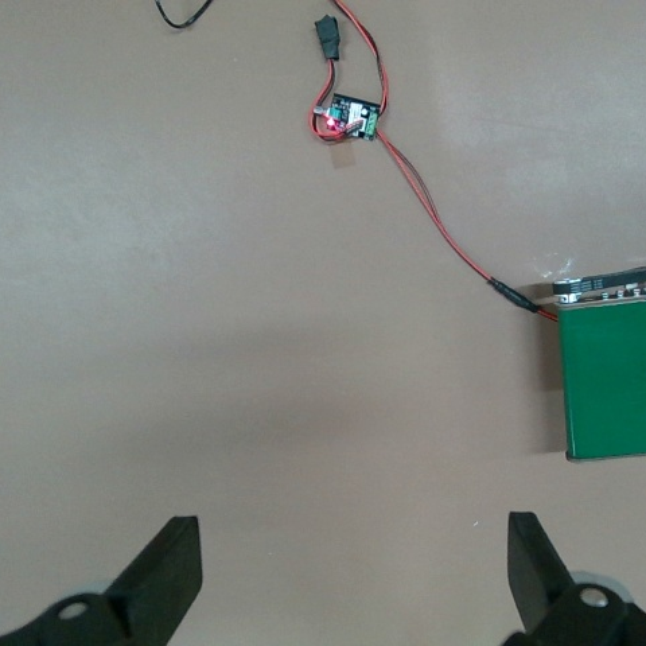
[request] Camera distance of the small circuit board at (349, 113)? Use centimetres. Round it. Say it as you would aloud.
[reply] Fifty-two centimetres.
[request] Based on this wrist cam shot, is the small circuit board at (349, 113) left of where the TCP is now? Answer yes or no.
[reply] Yes.
